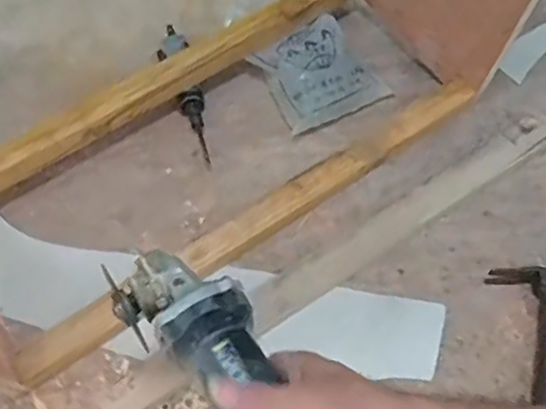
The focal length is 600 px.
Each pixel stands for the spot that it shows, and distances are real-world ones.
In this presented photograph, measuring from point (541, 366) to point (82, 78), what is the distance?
0.746 meters

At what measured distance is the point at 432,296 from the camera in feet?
2.435

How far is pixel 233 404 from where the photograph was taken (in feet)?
1.303

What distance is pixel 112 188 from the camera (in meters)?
0.859

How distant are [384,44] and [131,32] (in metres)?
0.405

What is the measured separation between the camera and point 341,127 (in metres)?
0.907

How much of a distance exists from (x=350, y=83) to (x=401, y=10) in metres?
0.138

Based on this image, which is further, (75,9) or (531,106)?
(75,9)

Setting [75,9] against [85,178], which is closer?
[85,178]

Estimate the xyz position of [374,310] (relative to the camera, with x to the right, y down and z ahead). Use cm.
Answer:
(12.3, 12.8, 72.7)

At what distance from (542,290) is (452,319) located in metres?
0.112

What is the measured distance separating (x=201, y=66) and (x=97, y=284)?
1.125ft

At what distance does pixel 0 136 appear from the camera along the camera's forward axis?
2.906 feet

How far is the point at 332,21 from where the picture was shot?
905 mm

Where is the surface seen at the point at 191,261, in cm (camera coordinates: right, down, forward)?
(-9.9, 6.9, 73.5)

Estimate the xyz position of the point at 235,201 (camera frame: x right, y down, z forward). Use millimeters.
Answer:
(-51, -4, 818)

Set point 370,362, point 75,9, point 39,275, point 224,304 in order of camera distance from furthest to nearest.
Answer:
point 75,9, point 39,275, point 370,362, point 224,304

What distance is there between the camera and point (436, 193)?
81.5cm

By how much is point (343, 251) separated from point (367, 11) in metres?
0.413

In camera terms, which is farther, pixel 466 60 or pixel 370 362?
pixel 466 60

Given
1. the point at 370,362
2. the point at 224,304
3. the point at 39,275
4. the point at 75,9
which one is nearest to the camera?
the point at 224,304

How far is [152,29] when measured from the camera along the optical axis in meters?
0.972

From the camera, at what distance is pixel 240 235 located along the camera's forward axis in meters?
0.761
